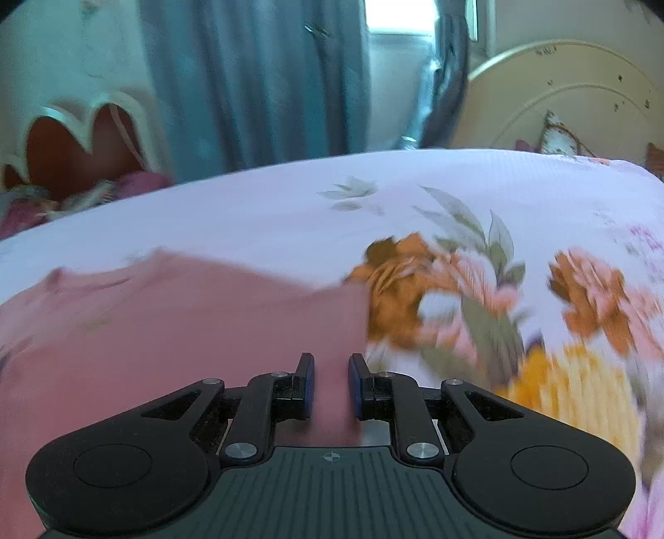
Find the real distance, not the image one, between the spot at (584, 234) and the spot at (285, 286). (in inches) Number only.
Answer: 12.0
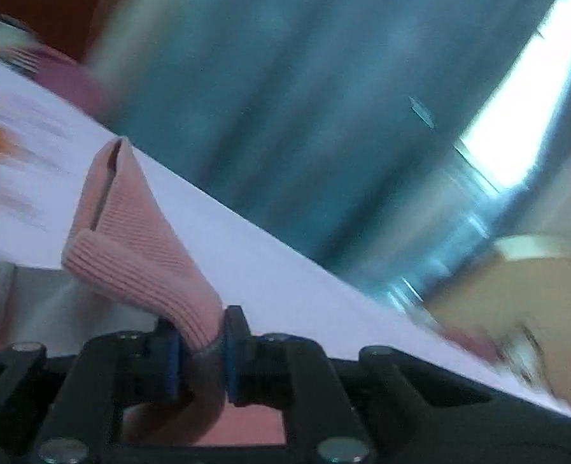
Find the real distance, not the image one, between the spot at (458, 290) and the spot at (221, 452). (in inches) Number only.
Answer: 66.8
